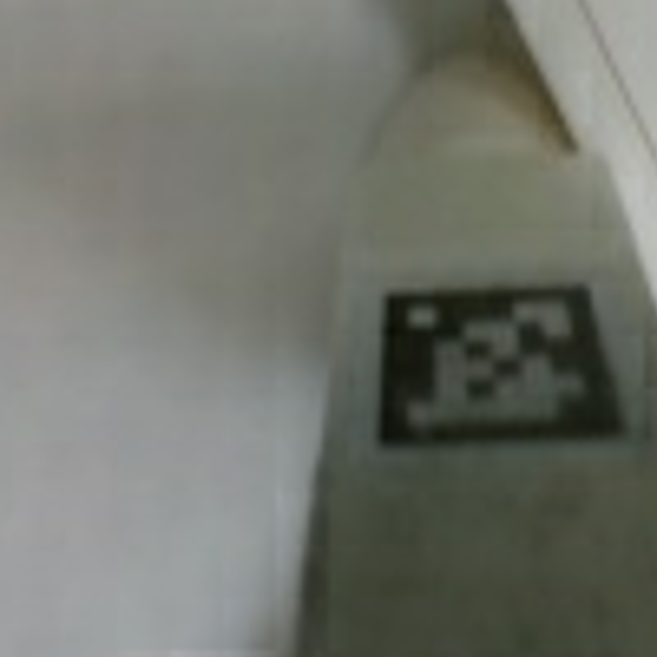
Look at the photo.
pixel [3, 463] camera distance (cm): 16.1
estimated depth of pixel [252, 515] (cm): 16.0
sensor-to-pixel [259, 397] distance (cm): 15.6
